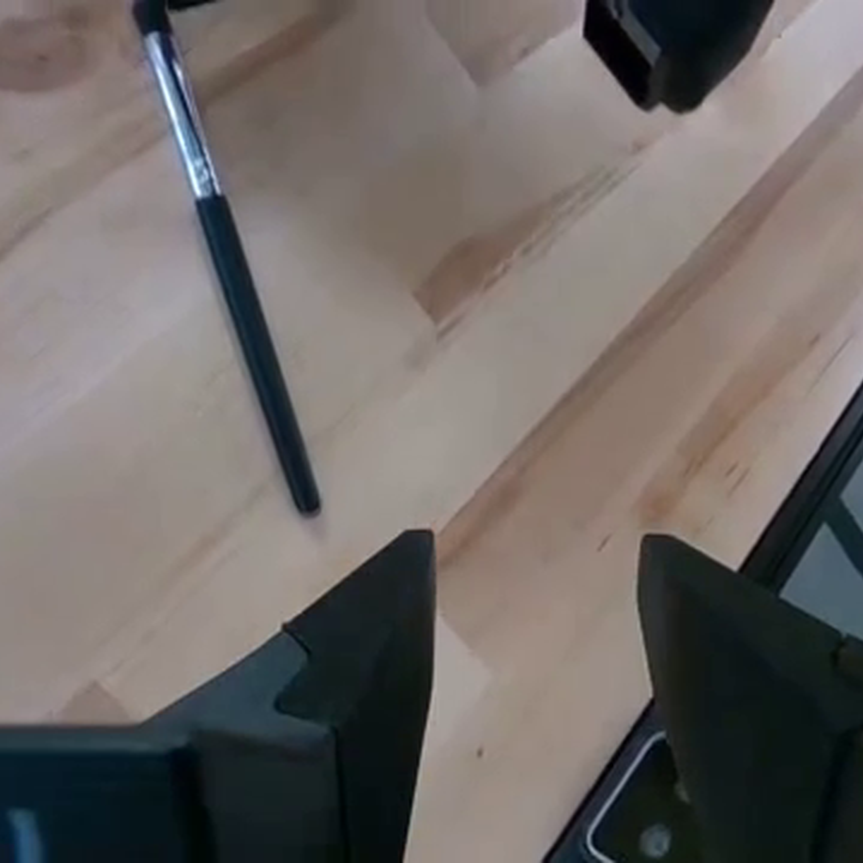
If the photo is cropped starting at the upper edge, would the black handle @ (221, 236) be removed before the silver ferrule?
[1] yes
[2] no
2
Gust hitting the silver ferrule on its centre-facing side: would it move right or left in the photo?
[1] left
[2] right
1
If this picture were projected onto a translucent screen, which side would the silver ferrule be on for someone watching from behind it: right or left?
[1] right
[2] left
1
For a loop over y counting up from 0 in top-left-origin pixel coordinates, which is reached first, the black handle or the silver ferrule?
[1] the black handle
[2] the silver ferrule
2
